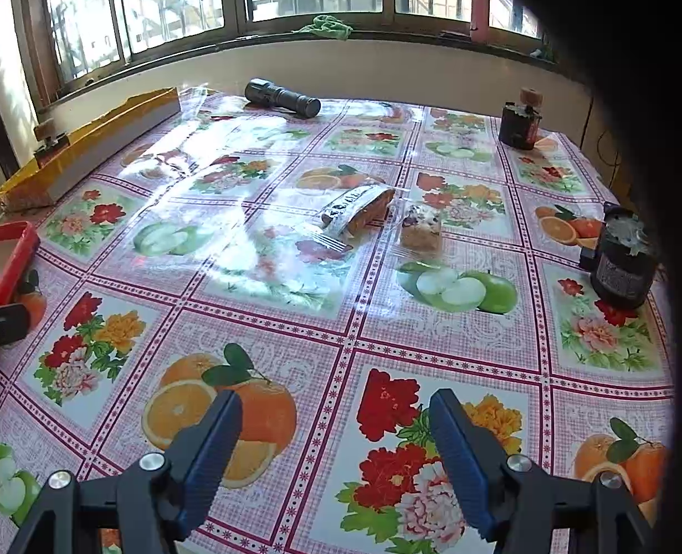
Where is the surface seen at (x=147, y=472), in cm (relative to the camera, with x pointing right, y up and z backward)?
(-4.7, -4.6, -6.2)

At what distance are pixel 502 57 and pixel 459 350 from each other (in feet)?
3.79

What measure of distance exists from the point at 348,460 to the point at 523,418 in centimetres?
9.7

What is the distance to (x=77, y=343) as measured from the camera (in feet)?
0.64

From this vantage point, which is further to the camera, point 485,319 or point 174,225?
point 174,225

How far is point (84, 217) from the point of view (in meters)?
0.28

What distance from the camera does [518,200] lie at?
313mm

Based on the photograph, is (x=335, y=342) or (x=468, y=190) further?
(x=468, y=190)

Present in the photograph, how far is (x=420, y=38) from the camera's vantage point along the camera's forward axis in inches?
36.16

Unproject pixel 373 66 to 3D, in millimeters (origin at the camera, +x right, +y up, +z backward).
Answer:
(111, 722, -1005)

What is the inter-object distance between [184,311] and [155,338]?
2.8 cm

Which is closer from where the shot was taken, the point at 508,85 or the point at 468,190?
the point at 468,190

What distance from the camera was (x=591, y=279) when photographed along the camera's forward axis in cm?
22.7

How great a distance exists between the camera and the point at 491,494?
62 mm

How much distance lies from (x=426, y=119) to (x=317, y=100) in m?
0.17

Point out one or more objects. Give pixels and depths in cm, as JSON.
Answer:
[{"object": "square cake packet", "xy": [421, 229], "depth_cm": 24.8}, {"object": "long packet", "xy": [357, 210], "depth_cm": 26.7}]

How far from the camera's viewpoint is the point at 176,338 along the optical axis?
199 millimetres

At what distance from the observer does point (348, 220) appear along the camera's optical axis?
0.26 metres
